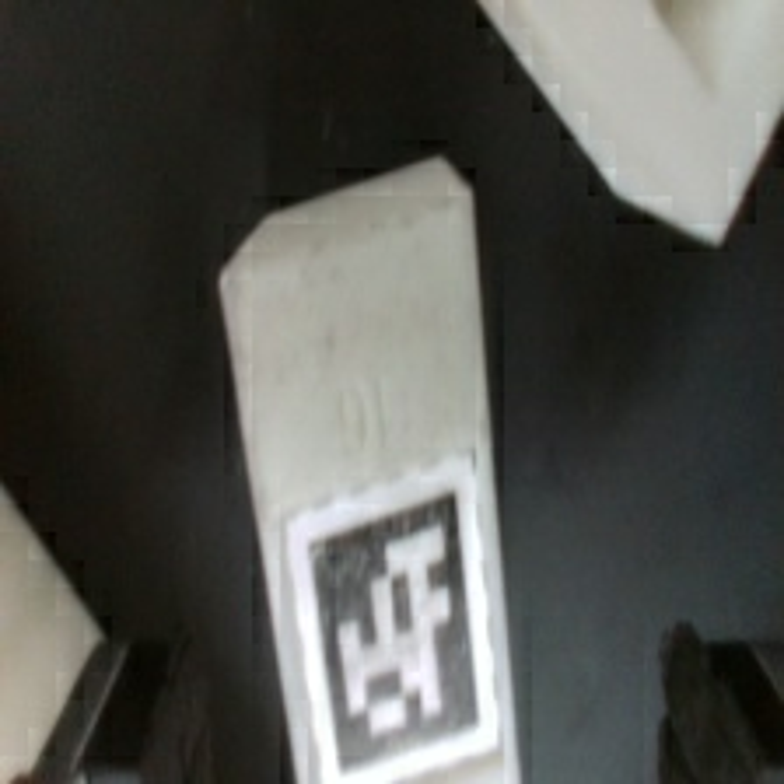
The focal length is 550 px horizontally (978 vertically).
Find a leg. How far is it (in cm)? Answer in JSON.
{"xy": [362, 386], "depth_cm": 6.7}
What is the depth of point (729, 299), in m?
0.096
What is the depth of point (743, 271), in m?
0.096
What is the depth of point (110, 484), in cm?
9.8
